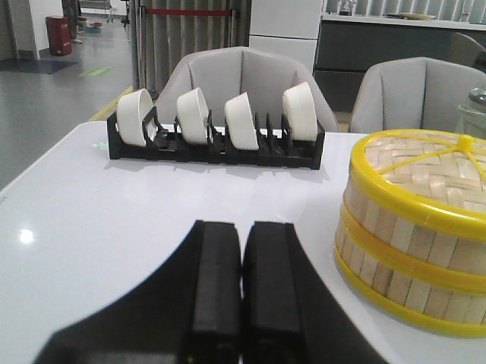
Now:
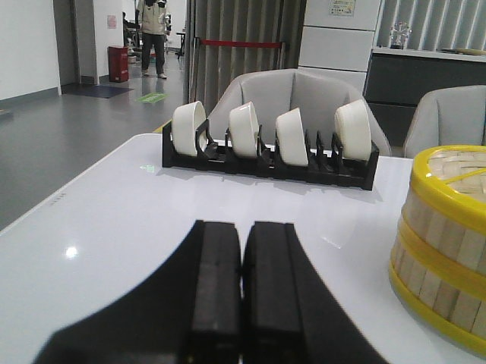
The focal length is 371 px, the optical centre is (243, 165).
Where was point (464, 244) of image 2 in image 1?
[395, 230]
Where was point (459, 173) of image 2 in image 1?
[392, 162]
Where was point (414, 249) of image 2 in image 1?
[354, 234]
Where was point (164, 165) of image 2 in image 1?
[112, 157]
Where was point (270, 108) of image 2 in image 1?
[220, 87]
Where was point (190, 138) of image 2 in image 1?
[138, 128]
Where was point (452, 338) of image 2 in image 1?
[389, 312]
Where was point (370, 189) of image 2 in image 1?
[317, 168]
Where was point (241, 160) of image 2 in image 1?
[192, 147]
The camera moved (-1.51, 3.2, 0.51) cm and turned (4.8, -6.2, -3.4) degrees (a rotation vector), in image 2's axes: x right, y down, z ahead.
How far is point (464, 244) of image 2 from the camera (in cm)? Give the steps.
Same point in image 1: (395, 230)
Lens distortion: small
Without the rotation = (395, 230) rotated by (-4.8, 6.2, 3.4) degrees = (442, 278)
Disparity in y = 278 − 244 = 34 px
Pixels from centre = 278 − 165 = 113 px
Depth = (focal length × move down − pixels from centre × move ahead) / disparity = (371 × 3.2 − 113 × 0.51) / 34 = (1187.2 − 57.63) / 34 = 1129.57 / 34 = 33.2 cm
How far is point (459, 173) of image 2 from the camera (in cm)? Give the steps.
Same point in image 1: (392, 162)
Lens distortion: small
Without the rotation = (392, 162) rotated by (-4.8, 6.2, 3.4) degrees = (441, 204)
Disparity in y = 204 − 173 = 31 px
Pixels from centre = 204 − 165 = 39 px
Depth = (focal length × move down − pixels from centre × move ahead) / disparity = (371 × 3.2 − 39 × 0.51) / 31 = (1187.2 − 19.89) / 31 = 1167.31 / 31 = 37.7 cm
